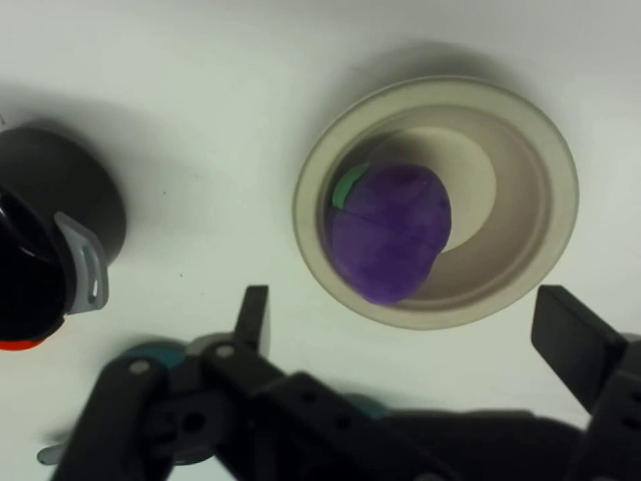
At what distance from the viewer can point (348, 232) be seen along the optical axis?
0.270m

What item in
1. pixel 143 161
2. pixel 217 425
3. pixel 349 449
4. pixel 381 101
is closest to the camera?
pixel 349 449

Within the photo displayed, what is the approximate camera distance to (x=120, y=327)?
15.45 inches

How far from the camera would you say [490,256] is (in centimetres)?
31.2

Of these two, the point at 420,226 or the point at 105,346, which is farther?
the point at 105,346

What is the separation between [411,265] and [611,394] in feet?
0.547

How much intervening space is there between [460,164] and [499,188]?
2.9 centimetres

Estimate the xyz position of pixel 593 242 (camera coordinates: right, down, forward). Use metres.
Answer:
(0.178, 0.001, 0.326)

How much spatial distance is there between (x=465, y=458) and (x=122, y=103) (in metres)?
0.290

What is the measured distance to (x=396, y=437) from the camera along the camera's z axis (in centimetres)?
8.0

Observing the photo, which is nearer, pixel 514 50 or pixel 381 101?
pixel 381 101

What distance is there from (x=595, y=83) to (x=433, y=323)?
0.167 meters

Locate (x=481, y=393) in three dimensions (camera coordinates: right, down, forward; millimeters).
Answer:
(129, 124, 400)

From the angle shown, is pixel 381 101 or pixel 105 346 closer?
pixel 381 101

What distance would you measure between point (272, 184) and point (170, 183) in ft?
0.228

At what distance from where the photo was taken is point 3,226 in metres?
0.343

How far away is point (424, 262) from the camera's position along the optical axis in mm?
262

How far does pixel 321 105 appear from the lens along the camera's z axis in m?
0.294

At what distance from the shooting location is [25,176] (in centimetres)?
26.1

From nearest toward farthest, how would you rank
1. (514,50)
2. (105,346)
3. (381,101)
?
(381,101), (514,50), (105,346)

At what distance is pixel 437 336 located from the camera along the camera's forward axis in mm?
374

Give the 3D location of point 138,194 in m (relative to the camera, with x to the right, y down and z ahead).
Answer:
(-0.125, -0.031, 0.332)
